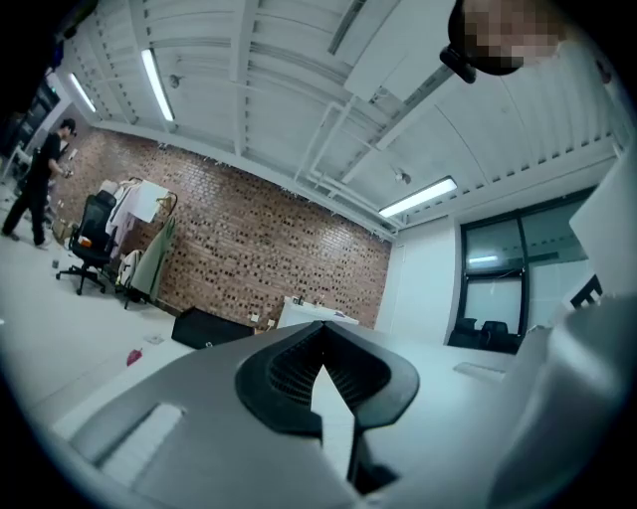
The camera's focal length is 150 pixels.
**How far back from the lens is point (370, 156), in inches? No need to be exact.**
62 inches.

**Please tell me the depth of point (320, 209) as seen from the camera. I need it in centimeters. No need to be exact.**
252 centimeters.

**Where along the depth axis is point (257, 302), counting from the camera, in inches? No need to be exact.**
76 inches.

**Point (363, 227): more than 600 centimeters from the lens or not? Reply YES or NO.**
NO.

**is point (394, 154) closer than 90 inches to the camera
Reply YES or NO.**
YES.

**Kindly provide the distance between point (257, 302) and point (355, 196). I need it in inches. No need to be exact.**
85 inches.

